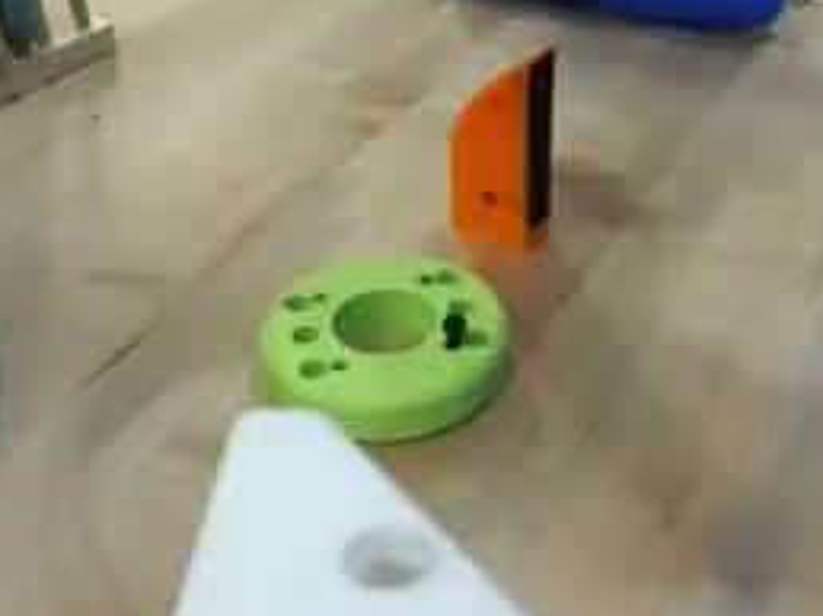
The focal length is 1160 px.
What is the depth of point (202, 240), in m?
0.494
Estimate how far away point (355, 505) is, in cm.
14.4
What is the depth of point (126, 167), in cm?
54.1
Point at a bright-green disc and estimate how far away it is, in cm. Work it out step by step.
Location: (381, 339)
Edge pixels: (259, 349), (508, 349)
Size in pixels = 508 − 259 = 249 px
Actual size ≈ 8.7 cm
Distance = focal length × actual size ÷ size in pixels = 1160 × 8.7 ÷ 249 = 40.5 cm
